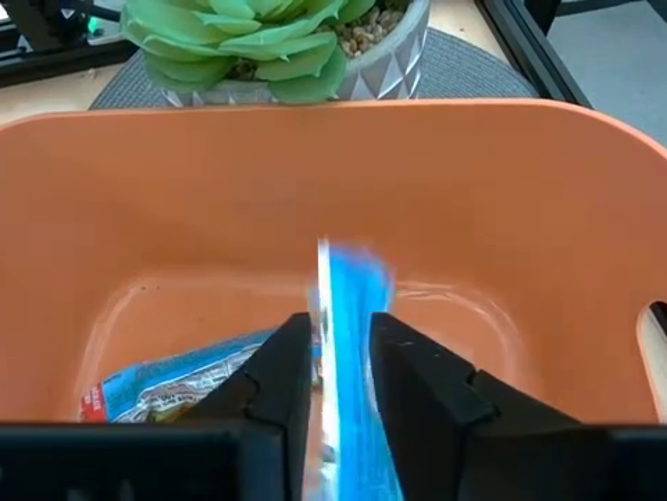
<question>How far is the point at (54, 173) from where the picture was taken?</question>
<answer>I'd estimate 17.7 centimetres.</answer>
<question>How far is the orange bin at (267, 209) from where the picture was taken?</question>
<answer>I'd estimate 20.3 centimetres.</answer>
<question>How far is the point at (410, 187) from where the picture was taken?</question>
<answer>I'd estimate 19.5 centimetres.</answer>
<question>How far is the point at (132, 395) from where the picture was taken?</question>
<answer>I'd estimate 21.1 centimetres.</answer>
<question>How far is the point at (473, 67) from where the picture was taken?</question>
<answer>I'd estimate 31.7 centimetres.</answer>
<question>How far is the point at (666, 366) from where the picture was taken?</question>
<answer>I'd estimate 21.6 centimetres.</answer>
